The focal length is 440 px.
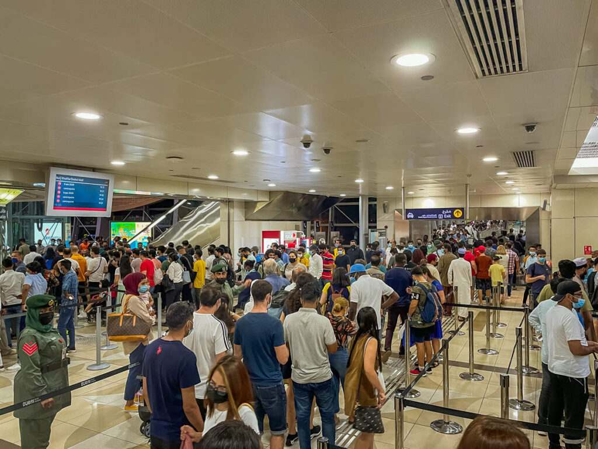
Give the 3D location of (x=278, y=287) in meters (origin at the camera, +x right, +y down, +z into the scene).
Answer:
(-0.30, 0.90, 6.36)

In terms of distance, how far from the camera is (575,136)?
6734 mm

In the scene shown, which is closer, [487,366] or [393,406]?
[393,406]

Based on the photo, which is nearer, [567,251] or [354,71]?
[354,71]

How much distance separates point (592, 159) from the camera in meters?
11.5

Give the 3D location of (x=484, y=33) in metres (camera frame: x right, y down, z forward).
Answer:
(1.23, -1.27, 2.93)

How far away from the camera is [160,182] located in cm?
1313

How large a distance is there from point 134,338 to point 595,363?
179 inches

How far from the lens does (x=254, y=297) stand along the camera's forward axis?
3.87m

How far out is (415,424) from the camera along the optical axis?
195 inches

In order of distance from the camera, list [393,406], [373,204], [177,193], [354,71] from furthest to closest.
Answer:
[373,204] → [177,193] → [393,406] → [354,71]

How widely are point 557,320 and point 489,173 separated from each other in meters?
8.79

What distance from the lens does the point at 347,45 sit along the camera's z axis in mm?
3195

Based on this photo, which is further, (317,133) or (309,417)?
(317,133)

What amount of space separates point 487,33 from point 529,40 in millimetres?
389

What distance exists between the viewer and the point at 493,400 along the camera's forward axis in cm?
564

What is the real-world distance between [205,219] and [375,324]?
17.4 metres

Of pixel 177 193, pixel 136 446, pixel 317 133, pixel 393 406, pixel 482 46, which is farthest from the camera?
pixel 177 193

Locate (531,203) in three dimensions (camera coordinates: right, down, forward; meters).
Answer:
(10.03, -0.92, 19.05)

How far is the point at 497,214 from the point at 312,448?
58.6 feet

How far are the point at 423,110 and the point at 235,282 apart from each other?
693cm

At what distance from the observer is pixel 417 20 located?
2.77 metres

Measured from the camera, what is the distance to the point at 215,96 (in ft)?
14.9
